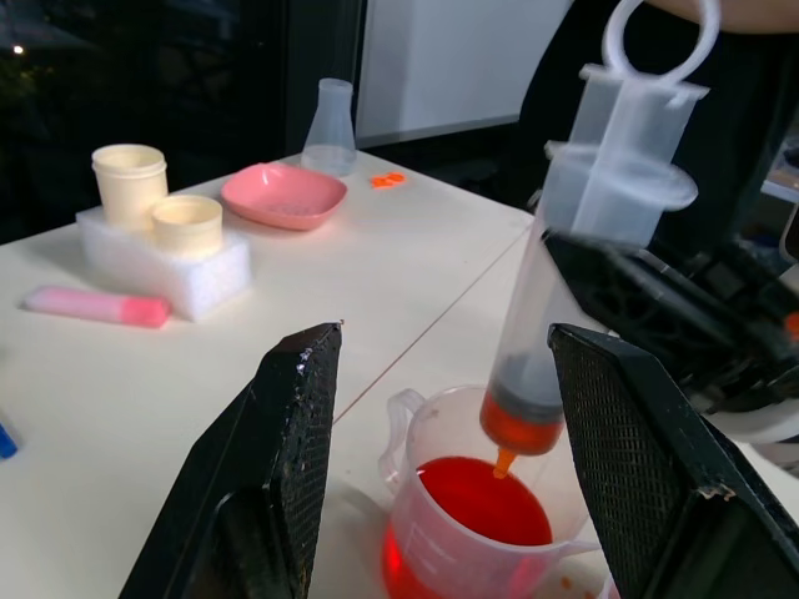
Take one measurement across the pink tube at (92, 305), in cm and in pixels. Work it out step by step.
True size: about 12.4 cm
Endpoints: (23, 298), (170, 315)
Size in pixels = sqrt((170 - 23)^2 + (315 - 298)^2) = 148 px
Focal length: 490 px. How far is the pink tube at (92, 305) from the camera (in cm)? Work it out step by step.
Distance = focal length * true size / size in pixels = 490 * 12.4 / 148 = 41.1 cm
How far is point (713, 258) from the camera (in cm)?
17.6
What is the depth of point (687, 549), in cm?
6.1
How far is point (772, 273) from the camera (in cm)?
15.6
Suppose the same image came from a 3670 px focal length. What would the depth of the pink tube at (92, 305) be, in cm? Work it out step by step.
Distance = focal length * true size / size in pixels = 3670 * 12.4 / 148 = 307.5 cm
